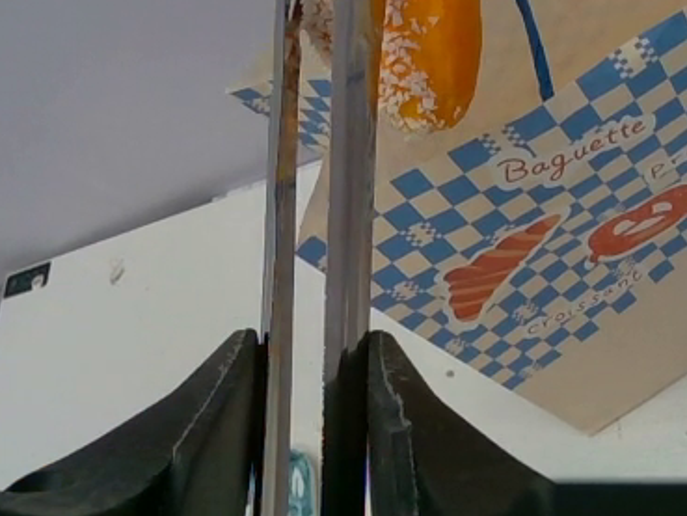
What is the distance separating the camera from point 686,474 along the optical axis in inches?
16.50

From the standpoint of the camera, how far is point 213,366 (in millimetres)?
121

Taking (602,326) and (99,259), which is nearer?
(602,326)

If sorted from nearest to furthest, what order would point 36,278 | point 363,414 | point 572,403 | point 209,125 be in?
point 363,414 → point 572,403 → point 209,125 → point 36,278

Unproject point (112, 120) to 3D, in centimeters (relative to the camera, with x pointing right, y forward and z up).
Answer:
(-21.2, 67.1, 12.7)

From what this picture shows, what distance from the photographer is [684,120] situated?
265 mm

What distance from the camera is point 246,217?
0.74m

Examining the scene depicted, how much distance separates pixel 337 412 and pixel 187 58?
0.51 metres

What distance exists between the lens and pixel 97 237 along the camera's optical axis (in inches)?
35.36

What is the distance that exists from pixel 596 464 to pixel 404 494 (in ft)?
1.38

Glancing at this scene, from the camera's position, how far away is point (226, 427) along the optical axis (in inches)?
3.92

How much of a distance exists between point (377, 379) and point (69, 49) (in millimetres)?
549

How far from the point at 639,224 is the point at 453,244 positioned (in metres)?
0.09

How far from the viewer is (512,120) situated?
234 millimetres

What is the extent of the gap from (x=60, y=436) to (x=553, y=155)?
72.3cm

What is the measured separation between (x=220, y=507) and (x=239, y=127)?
0.60 metres

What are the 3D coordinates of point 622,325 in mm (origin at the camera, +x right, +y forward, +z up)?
(145, 376, -35)

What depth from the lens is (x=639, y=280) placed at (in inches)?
13.71

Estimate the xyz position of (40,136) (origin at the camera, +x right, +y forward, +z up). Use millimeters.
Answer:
(-290, 697, 116)

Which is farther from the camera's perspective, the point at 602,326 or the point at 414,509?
the point at 602,326

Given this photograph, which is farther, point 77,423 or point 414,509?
point 77,423

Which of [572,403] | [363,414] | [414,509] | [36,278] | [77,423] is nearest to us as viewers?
[414,509]

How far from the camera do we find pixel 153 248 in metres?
0.82
